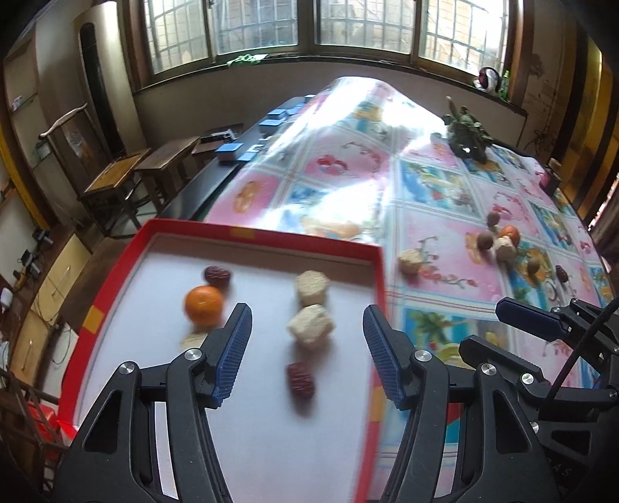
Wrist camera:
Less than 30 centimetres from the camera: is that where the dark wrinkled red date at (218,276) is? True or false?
true

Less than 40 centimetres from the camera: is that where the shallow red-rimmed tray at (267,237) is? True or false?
true

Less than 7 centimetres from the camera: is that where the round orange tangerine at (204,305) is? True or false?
false

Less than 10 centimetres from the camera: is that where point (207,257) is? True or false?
false

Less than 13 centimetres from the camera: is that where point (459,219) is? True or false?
false

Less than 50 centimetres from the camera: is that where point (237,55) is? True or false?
false

